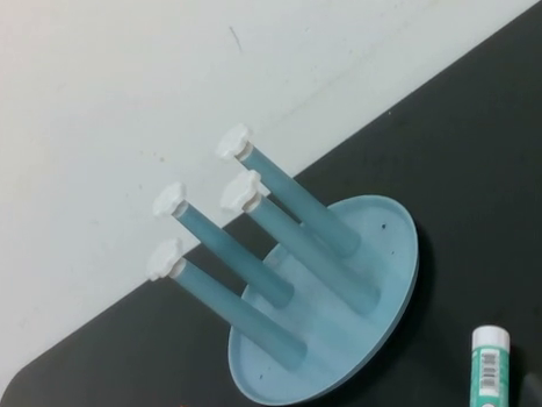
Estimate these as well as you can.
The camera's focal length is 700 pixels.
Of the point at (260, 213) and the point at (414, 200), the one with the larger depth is the point at (414, 200).
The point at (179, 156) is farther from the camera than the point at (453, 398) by 0.252 m.
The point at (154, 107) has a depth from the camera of 0.556 m.
